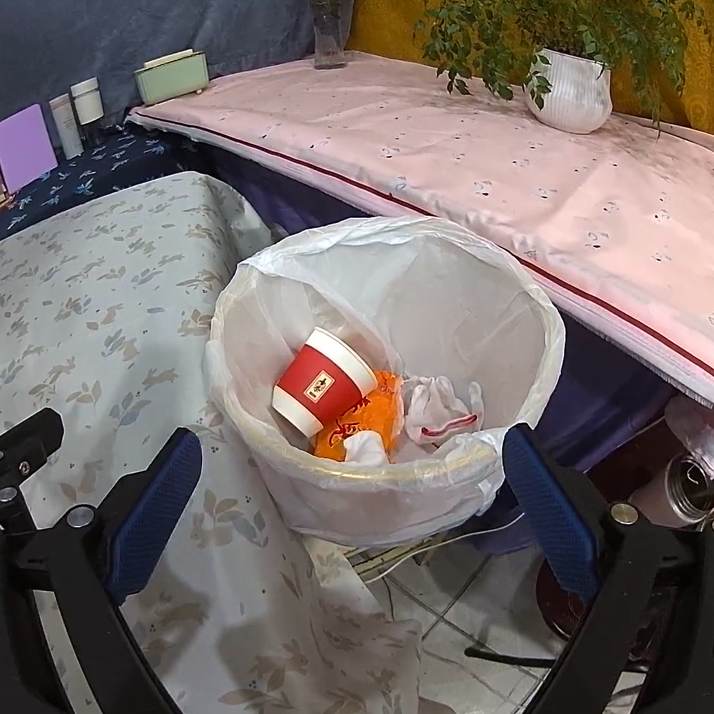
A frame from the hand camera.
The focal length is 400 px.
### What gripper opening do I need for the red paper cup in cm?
8.8 centimeters

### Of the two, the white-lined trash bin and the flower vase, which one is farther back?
The flower vase

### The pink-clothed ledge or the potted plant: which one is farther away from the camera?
The potted plant

